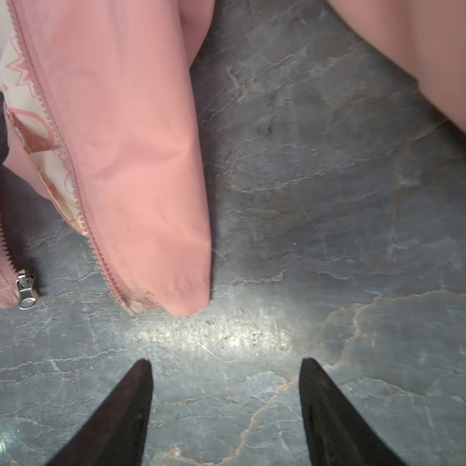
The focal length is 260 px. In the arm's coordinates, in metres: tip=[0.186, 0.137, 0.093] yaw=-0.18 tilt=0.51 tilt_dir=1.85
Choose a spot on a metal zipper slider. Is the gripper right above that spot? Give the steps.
Metal zipper slider: at (25, 280)
Where the gripper would land: (252, 302)
Error right in the picture ≈ -0.175 m
Error up in the picture ≈ 0.009 m
Picture right, in the arm's axes = (cos(yaw), sin(yaw)) = (cos(-0.18), sin(-0.18)) = (0.984, -0.179)
Picture up, in the arm's axes = (-sin(yaw), cos(yaw)) = (0.179, 0.984)
Move = error right · picture right + error up · picture up = -0.175 · (0.984, -0.179) + 0.009 · (0.179, 0.984) = (-0.171, 0.040) m
New position = tip + move = (0.186, 0.137) + (-0.171, 0.040) = (0.015, 0.177) m
Length of the move = √((-0.171)² + 0.040²) = 0.176 m
Lined up (within 0.02 m)? 0.176 ≥ 0.02, so no
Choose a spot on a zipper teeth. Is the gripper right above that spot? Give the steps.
Zipper teeth: at (98, 256)
Where the gripper would land: (252, 302)
Error right in the picture ≈ -0.095 m
Error up in the picture ≈ 0.030 m
Picture right, in the arm's axes = (cos(yaw), sin(yaw)) = (cos(-0.18), sin(-0.18)) = (0.984, -0.179)
Picture up, in the arm's axes = (-sin(yaw), cos(yaw)) = (0.179, 0.984)
Move = error right · picture right + error up · picture up = -0.095 · (0.984, -0.179) + 0.030 · (0.179, 0.984) = (-0.088, 0.047) m
New position = tip + move = (0.186, 0.137) + (-0.088, 0.047) = (0.098, 0.184) m
Length of the move = √((-0.088)² + 0.047²) = 0.100 m
Lined up (within 0.02 m)? 0.100 ≥ 0.02, so no
